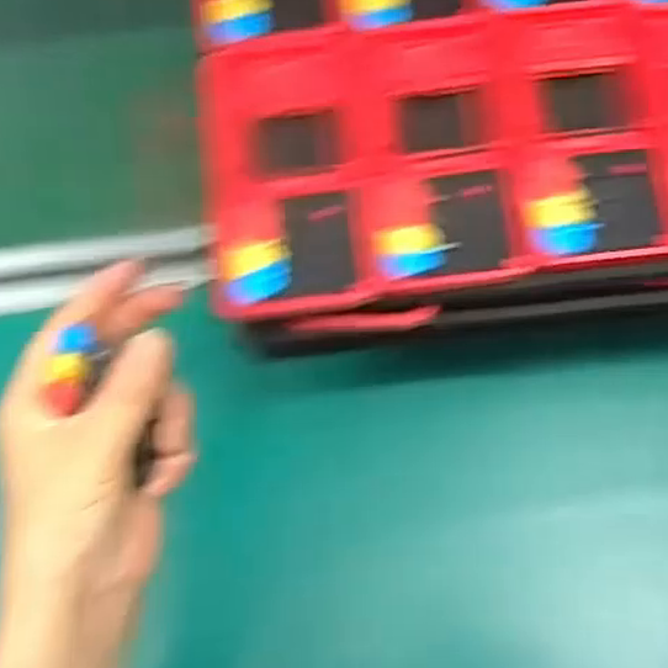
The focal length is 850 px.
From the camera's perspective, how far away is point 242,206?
36.9cm

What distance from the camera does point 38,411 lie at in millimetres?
369

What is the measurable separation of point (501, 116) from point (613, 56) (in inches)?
2.26

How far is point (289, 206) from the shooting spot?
0.361m

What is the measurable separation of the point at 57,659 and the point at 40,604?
0.083ft

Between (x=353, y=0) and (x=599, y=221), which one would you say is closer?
(x=599, y=221)

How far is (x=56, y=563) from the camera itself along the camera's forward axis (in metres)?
0.360

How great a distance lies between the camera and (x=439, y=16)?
38.8 centimetres

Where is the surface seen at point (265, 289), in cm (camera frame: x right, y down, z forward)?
(-2.7, -1.9, 35.5)

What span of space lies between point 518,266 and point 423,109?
0.086m

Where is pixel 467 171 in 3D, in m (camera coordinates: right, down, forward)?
(0.058, -0.070, 0.359)

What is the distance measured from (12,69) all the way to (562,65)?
5.102ft

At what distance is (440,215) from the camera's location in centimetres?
35.3

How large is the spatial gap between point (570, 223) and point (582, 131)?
4.4cm

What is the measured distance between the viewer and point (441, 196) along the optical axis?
0.356 m

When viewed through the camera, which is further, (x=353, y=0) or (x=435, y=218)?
(x=353, y=0)

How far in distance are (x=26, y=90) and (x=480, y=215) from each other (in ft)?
5.197

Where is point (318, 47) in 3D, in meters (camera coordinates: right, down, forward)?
(-0.006, -0.128, 0.382)

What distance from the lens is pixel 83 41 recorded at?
1.684 meters

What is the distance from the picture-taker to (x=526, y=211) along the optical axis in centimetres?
34.6
